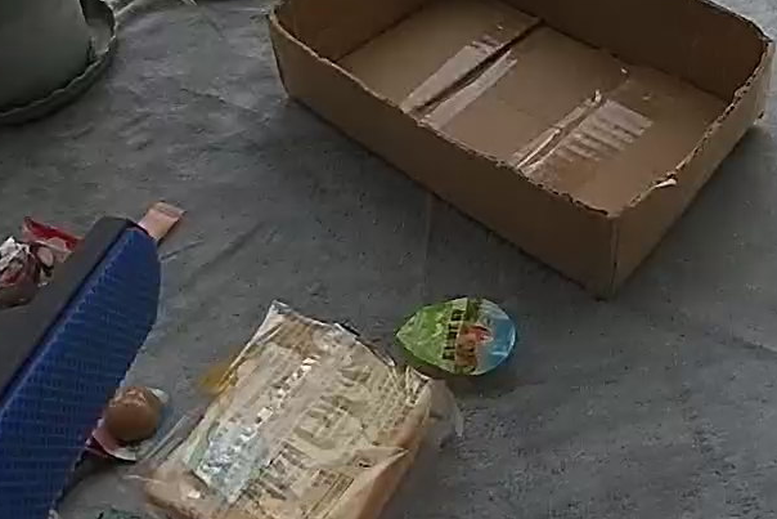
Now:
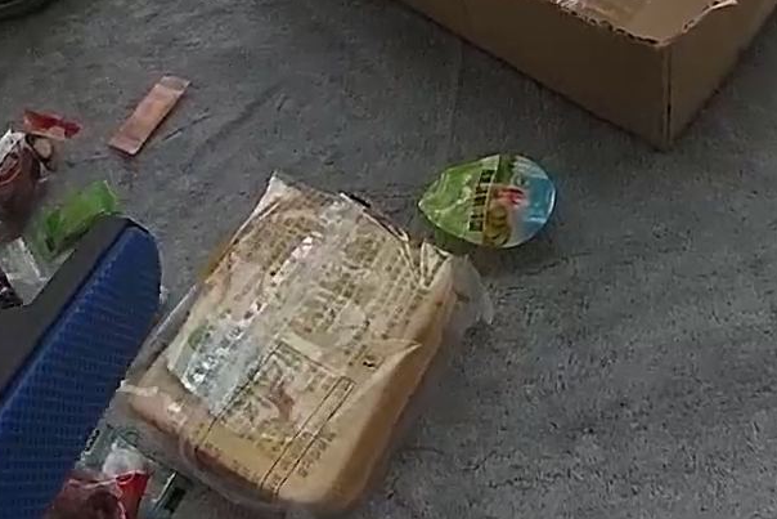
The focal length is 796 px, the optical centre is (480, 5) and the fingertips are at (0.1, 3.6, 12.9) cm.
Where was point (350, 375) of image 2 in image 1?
[347, 473]
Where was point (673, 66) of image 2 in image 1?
[620, 232]
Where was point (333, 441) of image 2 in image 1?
out of view
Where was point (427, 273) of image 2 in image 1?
[412, 393]
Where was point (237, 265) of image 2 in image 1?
[244, 378]
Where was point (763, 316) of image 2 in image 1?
[688, 436]
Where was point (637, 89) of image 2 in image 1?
[587, 249]
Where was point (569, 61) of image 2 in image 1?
[527, 220]
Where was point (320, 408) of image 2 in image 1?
[323, 500]
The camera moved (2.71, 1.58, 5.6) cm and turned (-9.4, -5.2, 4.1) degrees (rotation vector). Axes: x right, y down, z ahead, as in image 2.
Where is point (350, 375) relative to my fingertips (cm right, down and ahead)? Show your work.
Match in image 1: (347, 473)
Lens distortion: large, but it mostly cancels out here
Corrected for the turn = (347, 473) rotated by (9.4, 5.2, -4.1) degrees = (454, 313)
Disparity in x = 454 − 350 = 104 px
Pixels from centre = 454 − 480 = -26 px
Depth = (focal length × move right − pixels from centre × move ahead) ÷ disparity = (796 × 2.71 − (-26) × 5.6) ÷ 104 = (2157.16 − (-145.6)) ÷ 104 = 2302.76 ÷ 104 = 22.1 cm
Right of the camera ≈ -4.0 cm
Down from the camera ≈ 11.2 cm
Offset = (right, down, depth) − fingertips = (-4.0, 11.2, 22.1) − (0.1, 3.6, 12.9) = (-4.1, 7.6, 9.2) cm
If I closed now, would that point be between the fingertips? no
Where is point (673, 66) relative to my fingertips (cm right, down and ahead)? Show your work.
Match in image 1: (620, 232)
Lens distortion: too large to triangulate
Depth by eye ≈ 27.8 cm
Right of the camera ≈ 6.9 cm
Down from the camera ≈ 2.2 cm
Offset = (right, down, depth) − fingertips = (6.9, 2.2, 27.8) − (0.1, 3.6, 12.9) = (6.8, -1.4, 14.9) cm
If I closed now, would that point be between the fingertips? no
